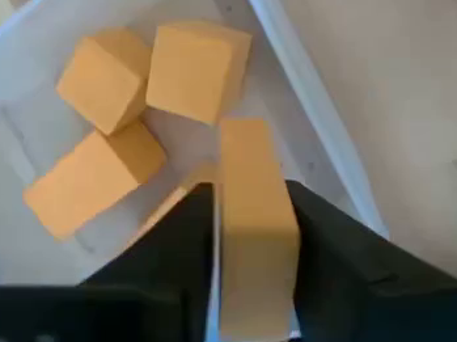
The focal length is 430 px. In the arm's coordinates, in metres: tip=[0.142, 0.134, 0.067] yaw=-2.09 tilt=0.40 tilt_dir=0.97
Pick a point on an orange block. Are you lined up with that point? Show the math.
Orange block: pixel (111, 163)
Going straight down, the gripper lands at: (302, 120)
Error right in the image ≈ -0.070 m
Error up in the image ≈ -0.017 m
Image right, in the arm's axes = (cos(yaw), sin(yaw)) = (cos(-2.09), sin(-2.09)) = (-0.496, -0.868)
Image up, in the arm's axes = (-sin(yaw), cos(yaw)) = (0.868, -0.496)
Move = error right × image right + error up × image up = -0.070 × (-0.496, -0.868) + (-0.017) × (0.868, -0.496) = (0.020, 0.069) m
Target = tip + move = (0.142, 0.134) + (0.020, 0.069) = (0.162, 0.203) m
Distance to move = √(0.020² + 0.069²) = 0.072 m
Lined up (within 0.02 m)? 0.072 ≥ 0.02, so no
